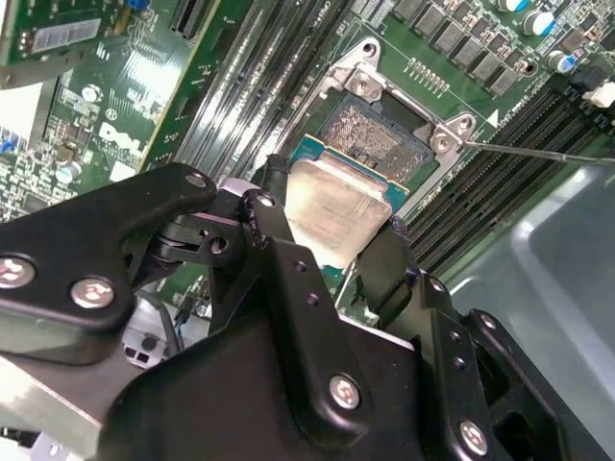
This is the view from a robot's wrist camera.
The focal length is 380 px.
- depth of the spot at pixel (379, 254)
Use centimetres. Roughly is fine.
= 15
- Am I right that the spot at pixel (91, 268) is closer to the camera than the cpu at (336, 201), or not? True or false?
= True.
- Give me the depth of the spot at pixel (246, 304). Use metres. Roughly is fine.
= 0.09
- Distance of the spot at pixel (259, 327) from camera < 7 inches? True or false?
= True.
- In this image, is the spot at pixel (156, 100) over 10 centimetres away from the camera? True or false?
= True.
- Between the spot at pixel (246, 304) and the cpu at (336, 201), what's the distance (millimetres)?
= 64
